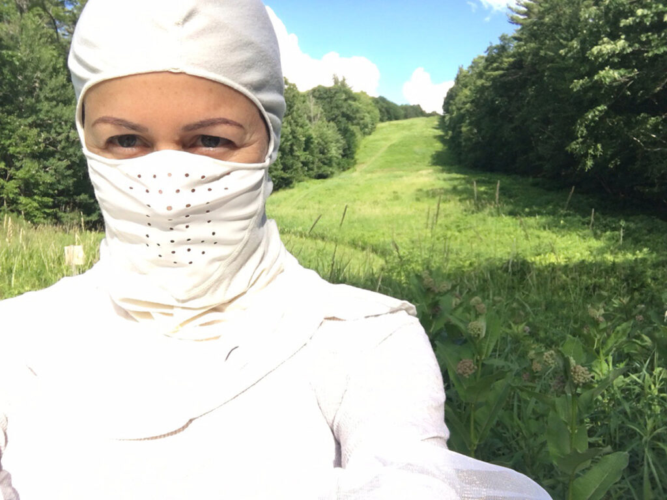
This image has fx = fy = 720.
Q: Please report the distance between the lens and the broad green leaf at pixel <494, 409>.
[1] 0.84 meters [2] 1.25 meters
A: [2]
